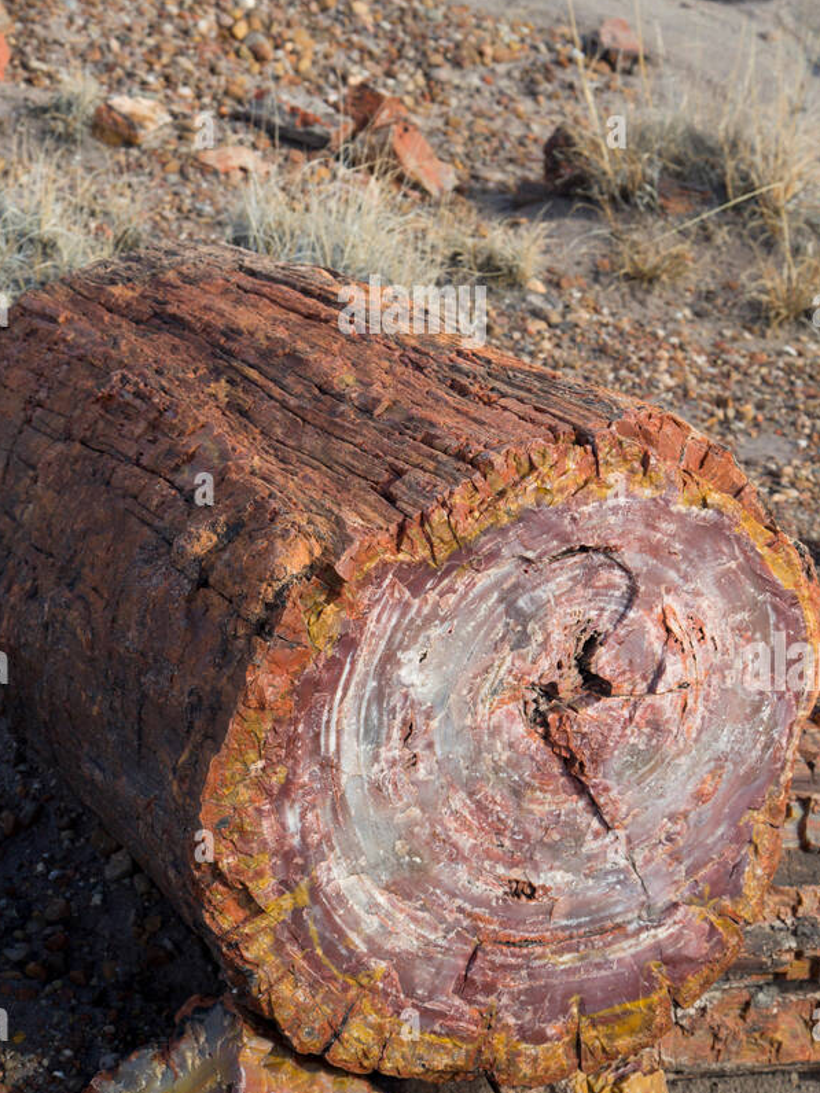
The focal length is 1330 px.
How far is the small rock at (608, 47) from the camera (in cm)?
739.1
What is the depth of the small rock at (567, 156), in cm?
564.1
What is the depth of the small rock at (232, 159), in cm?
550.0
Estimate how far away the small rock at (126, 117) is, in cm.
557.8
